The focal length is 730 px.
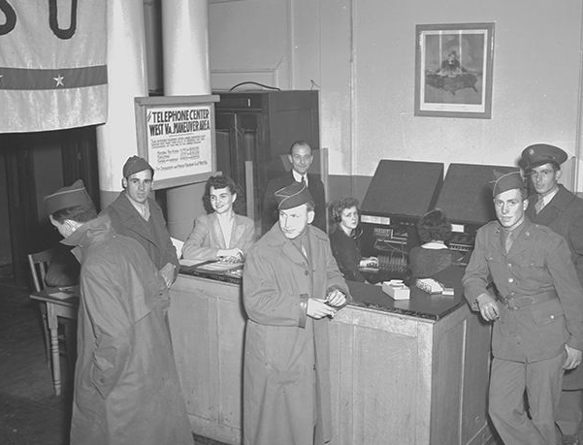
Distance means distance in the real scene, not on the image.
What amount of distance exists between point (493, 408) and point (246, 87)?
18.5 feet

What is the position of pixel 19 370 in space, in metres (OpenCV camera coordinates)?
(-2.56, 1.40, 6.98)

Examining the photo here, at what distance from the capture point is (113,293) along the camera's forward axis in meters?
3.64

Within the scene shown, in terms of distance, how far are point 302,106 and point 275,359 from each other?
4.45 metres

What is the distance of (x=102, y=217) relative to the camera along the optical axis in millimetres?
3798

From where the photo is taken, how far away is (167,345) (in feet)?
13.2

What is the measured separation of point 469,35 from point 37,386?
17.3ft

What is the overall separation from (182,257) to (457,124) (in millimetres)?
3343

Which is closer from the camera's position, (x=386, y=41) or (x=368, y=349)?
(x=368, y=349)

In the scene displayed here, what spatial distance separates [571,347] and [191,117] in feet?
11.7

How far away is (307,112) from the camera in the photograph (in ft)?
26.7

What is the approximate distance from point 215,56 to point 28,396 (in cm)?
478

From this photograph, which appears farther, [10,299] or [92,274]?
[10,299]

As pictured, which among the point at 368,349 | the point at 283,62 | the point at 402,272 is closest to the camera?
the point at 368,349

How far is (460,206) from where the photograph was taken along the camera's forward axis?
7.04 meters

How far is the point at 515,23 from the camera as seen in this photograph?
697 centimetres

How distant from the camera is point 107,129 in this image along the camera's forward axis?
575cm

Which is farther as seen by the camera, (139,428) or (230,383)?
(230,383)

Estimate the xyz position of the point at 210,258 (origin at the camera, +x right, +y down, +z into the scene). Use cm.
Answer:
(-61, 27, 561)

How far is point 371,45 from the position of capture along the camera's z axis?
312 inches

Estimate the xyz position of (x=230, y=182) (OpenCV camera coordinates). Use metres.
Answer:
(-0.48, -0.31, 5.81)

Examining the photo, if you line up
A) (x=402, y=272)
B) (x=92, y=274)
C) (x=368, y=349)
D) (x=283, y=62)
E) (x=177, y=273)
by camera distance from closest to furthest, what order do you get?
1. (x=92, y=274)
2. (x=368, y=349)
3. (x=177, y=273)
4. (x=402, y=272)
5. (x=283, y=62)

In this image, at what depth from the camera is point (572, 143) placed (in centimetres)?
682
